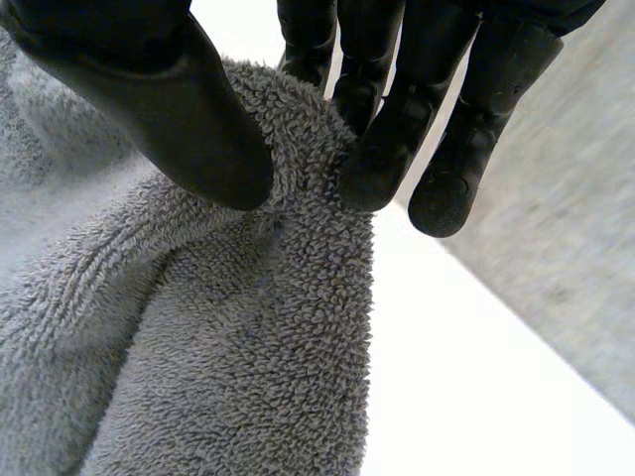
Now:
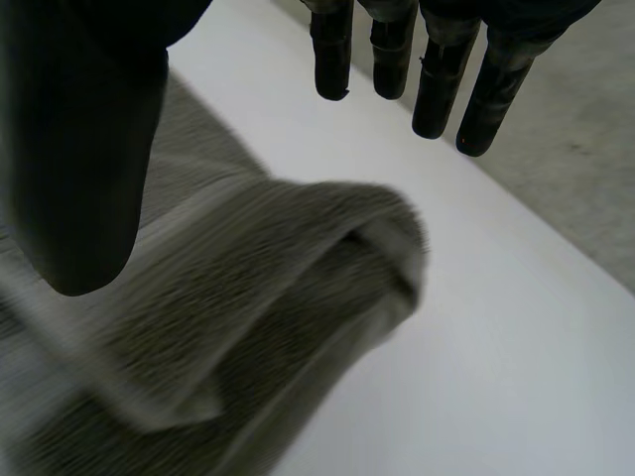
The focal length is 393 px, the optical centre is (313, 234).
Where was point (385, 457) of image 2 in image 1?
out of view
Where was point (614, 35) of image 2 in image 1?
out of view
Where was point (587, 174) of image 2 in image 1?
out of view
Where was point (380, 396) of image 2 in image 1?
out of view
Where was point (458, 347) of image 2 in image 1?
out of view
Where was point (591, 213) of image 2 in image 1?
out of view
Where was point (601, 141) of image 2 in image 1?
out of view
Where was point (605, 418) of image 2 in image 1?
out of view
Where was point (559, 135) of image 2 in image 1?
out of view
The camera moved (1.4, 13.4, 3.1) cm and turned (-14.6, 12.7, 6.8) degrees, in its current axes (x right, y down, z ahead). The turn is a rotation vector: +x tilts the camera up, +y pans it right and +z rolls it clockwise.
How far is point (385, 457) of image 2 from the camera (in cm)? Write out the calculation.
Match in image 1: out of view, so can't triangulate
Estimated depth ≈ 28.1 cm
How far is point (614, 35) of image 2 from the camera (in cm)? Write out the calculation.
Match in image 1: out of view, so can't triangulate
Estimated depth ≈ 49.9 cm
